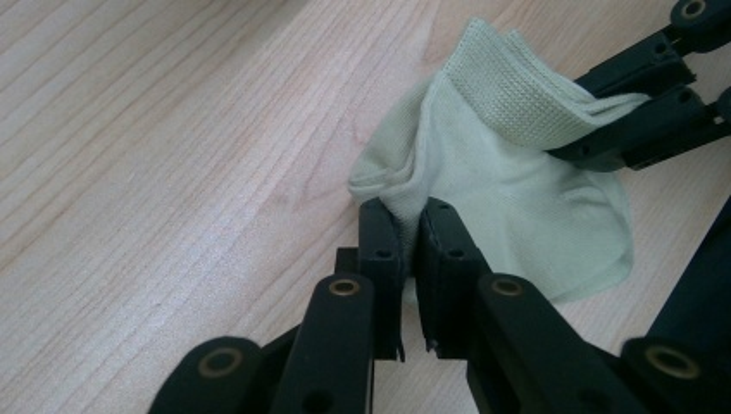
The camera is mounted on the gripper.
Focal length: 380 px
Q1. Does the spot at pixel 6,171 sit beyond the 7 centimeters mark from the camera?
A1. yes

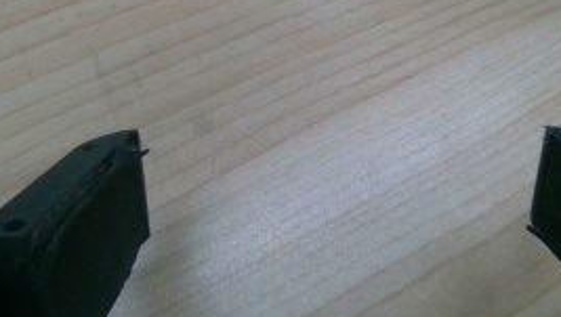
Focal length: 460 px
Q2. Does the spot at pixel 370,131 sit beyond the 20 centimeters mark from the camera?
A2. no

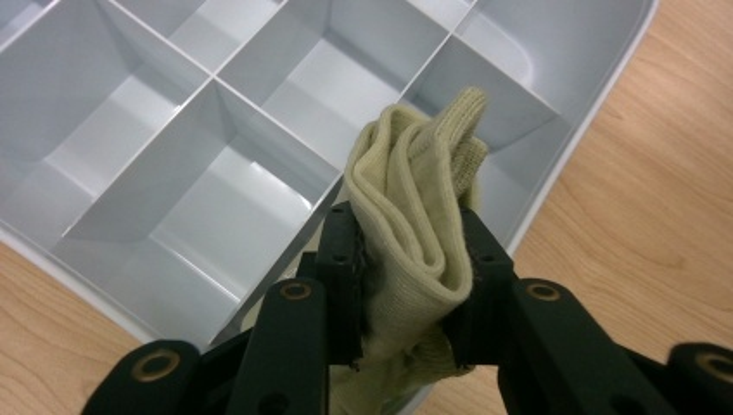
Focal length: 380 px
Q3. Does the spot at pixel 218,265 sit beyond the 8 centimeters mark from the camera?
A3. yes

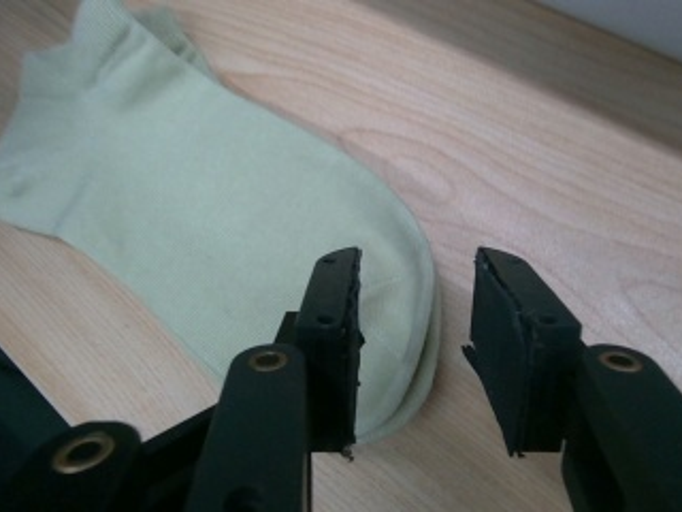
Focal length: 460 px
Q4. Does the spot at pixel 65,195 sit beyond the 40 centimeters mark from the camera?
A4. no

